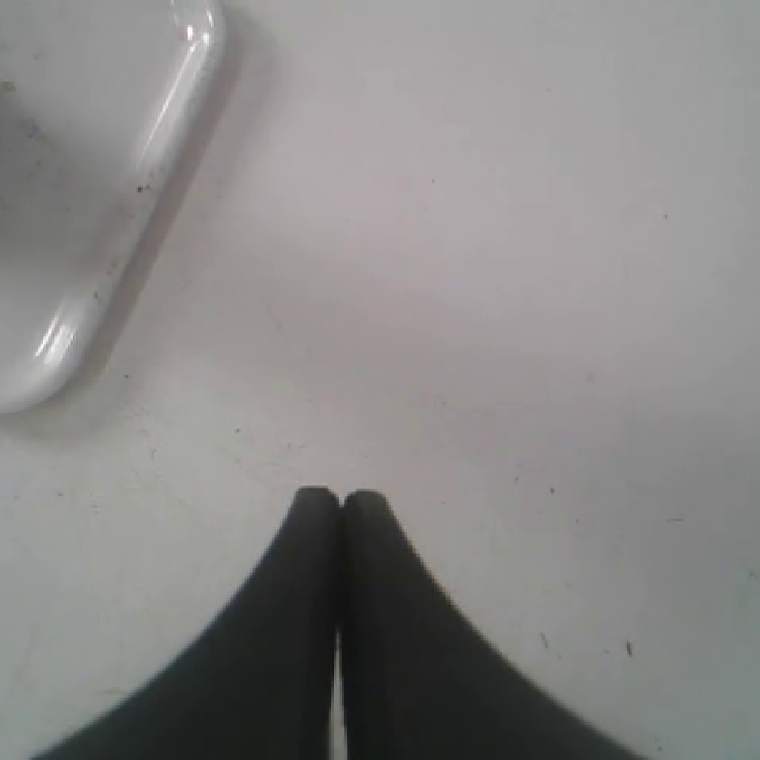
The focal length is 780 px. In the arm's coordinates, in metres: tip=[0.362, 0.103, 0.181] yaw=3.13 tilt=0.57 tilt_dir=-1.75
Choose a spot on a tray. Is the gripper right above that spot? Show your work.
Tray: pixel (75, 325)
Spot straight below the gripper: (277, 524)
Error right in the picture ≈ -0.077 m
Error up in the picture ≈ 0.071 m
Picture right, in the arm's axes = (cos(yaw), sin(yaw)) = (cos(3.13), sin(3.13)) = (-1.000, 0.012)
Picture up, in the arm's axes = (-sin(yaw), cos(yaw)) = (-0.012, -1.000)
Move = error right × picture right + error up × picture up = -0.077 × (-1.000, 0.012) + 0.071 × (-0.012, -1.000) = (0.076, -0.072) m
Target = tip + move = (0.362, 0.103) + (0.076, -0.072) = (0.438, 0.031) m
Distance to move = √(0.076² + (-0.072)²) = 0.105 m
Lined up (within 0.02 m)? 0.105 ≥ 0.02, so no
